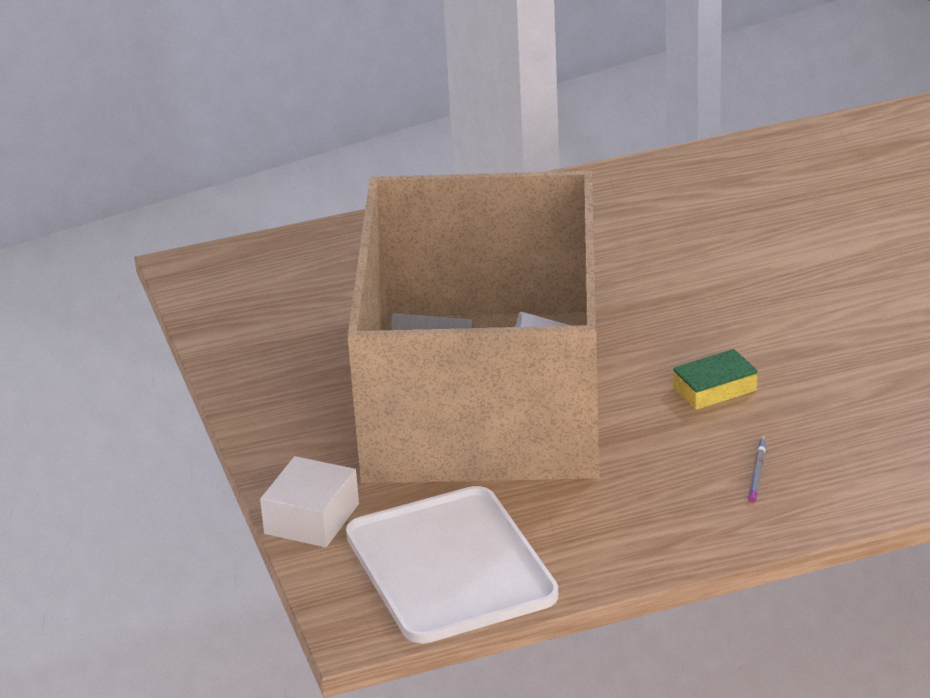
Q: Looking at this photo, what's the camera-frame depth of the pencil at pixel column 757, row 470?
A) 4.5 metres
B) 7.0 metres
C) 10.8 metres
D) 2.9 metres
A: D
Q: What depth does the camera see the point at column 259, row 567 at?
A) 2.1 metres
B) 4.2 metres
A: B
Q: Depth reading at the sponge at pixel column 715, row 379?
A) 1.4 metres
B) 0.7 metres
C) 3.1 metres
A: C
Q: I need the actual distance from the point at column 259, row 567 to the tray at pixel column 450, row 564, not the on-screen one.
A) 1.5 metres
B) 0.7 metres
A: A
